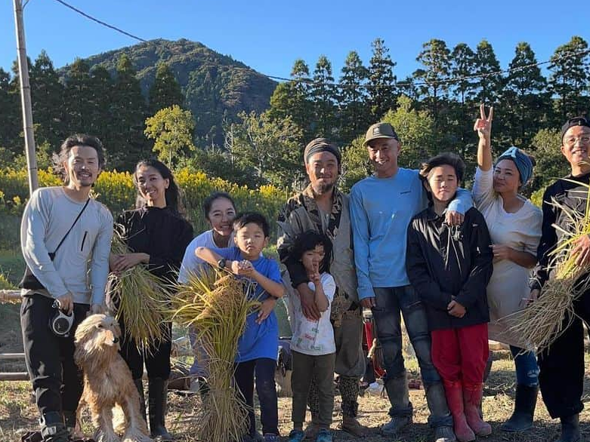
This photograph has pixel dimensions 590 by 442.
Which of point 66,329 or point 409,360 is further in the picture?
point 409,360

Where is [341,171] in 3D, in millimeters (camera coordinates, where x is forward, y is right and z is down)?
(3908, 313, -334)

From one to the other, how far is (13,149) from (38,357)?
3811cm

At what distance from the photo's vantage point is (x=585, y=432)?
358 centimetres

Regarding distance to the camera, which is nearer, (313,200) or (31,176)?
(313,200)

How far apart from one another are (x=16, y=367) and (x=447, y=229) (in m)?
6.97

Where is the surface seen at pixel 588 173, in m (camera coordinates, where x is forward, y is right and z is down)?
(3.25, 1.71, -0.28)

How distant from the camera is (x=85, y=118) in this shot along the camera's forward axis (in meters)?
37.2

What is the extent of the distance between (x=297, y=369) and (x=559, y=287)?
160 centimetres

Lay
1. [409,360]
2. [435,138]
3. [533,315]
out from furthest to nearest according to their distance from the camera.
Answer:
[435,138]
[409,360]
[533,315]

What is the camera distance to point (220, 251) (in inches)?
139

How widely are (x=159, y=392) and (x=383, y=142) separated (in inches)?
83.0

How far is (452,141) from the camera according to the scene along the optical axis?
31.7 meters

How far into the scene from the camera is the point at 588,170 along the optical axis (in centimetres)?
325

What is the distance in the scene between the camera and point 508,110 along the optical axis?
115ft

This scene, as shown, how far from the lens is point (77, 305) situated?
11.3 feet

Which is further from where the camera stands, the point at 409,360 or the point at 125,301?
the point at 409,360

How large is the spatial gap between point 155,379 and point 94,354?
56cm

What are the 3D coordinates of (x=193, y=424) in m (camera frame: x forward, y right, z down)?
(3.49, -0.60, 1.21)

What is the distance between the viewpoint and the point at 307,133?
36279 mm

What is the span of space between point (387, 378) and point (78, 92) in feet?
125

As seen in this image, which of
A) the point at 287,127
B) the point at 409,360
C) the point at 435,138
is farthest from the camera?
the point at 287,127

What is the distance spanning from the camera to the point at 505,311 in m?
3.50
